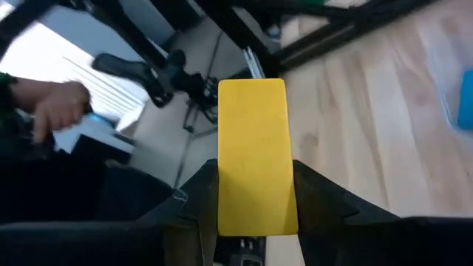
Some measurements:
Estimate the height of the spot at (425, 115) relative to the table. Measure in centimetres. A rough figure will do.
Its height is 0 centimeters.

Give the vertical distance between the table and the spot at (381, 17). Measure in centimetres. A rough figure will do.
Its height is 2 centimeters.

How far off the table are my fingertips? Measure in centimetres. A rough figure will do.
I'd estimate 27 centimeters.

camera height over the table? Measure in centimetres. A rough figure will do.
The camera is at 35 centimeters.

